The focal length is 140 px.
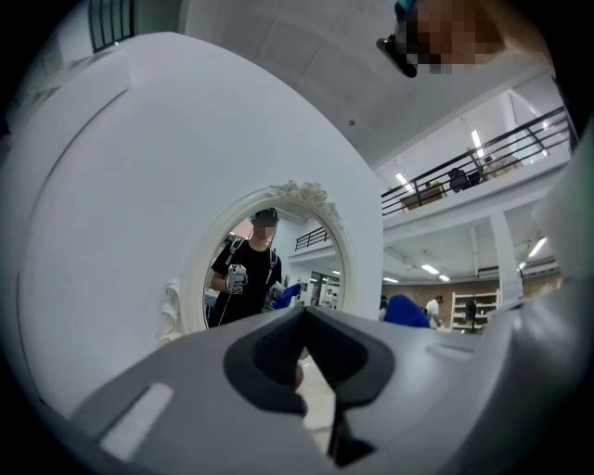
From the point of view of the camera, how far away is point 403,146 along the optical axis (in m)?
2.451

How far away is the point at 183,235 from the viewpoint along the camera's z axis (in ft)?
0.980

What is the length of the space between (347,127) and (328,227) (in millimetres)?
4080

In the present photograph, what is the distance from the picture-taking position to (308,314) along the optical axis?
0.097 metres

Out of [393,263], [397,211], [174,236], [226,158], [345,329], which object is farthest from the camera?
[393,263]

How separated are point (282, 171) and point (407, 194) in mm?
3125

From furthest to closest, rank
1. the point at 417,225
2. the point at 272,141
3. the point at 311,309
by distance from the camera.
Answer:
the point at 417,225
the point at 272,141
the point at 311,309

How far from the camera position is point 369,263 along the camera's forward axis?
0.605 metres

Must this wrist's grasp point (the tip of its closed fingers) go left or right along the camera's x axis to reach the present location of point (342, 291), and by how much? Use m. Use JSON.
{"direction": "right", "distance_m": 0.151}

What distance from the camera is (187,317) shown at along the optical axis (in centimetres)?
24.6

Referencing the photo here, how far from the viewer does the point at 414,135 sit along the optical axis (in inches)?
84.40

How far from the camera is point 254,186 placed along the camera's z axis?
41.2cm

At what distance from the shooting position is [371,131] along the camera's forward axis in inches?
118.19

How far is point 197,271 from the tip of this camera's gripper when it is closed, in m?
0.303

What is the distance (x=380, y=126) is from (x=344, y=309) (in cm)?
437.5

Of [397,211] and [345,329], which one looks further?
[397,211]

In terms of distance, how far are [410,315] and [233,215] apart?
45.0cm

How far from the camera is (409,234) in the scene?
2108mm

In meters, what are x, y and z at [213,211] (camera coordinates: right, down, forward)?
(-0.236, -0.071, 0.341)

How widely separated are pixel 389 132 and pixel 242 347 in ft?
14.184

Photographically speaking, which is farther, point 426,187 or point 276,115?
point 426,187

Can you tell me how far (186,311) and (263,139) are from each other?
2.011 feet

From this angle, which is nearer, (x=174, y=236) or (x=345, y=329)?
(x=345, y=329)

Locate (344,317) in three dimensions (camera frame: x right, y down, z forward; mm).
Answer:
(30, 55, 85)

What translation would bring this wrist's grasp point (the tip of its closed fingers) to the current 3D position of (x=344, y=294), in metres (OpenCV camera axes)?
(0.160, 0.163, 0.382)

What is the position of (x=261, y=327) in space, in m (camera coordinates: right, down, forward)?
(-0.023, 0.053, 0.072)

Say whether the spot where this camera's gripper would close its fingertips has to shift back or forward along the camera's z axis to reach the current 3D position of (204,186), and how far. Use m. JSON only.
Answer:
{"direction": "forward", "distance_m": 0.234}
